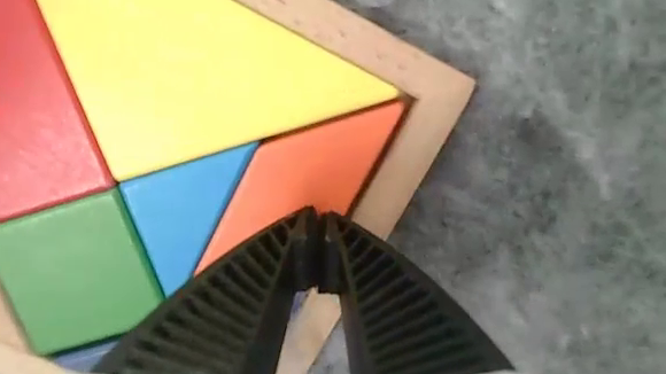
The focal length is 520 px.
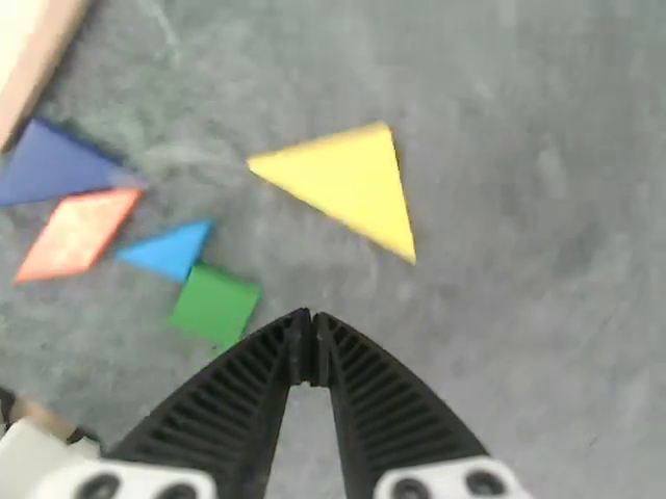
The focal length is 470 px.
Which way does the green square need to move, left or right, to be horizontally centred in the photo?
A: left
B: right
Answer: B
